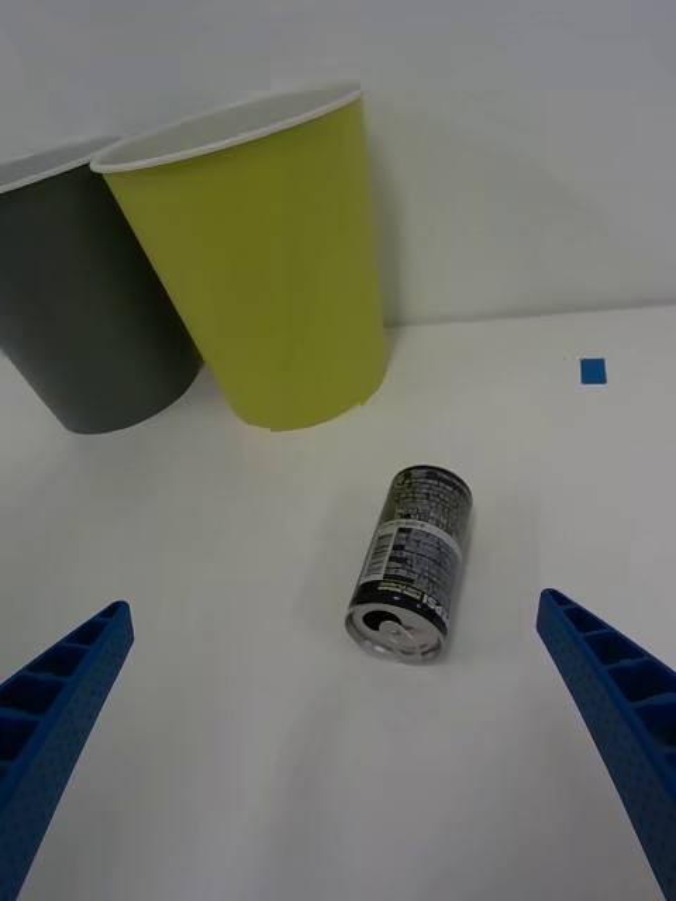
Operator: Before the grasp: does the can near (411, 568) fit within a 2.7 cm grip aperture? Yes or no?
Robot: No
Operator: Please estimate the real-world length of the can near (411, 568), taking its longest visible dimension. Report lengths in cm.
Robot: 11.1 cm
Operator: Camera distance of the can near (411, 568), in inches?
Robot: 11.1 in
